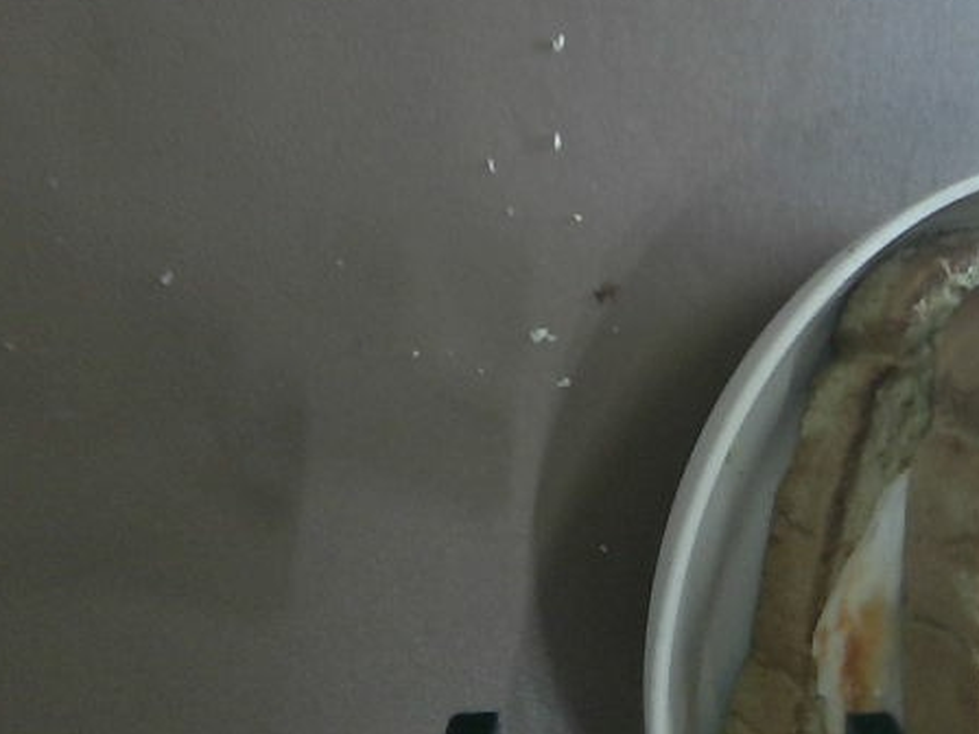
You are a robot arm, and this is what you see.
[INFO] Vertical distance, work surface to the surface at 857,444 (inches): 1
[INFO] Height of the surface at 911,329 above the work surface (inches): 1
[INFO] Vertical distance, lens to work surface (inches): 7
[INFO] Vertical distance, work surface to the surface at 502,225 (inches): 0
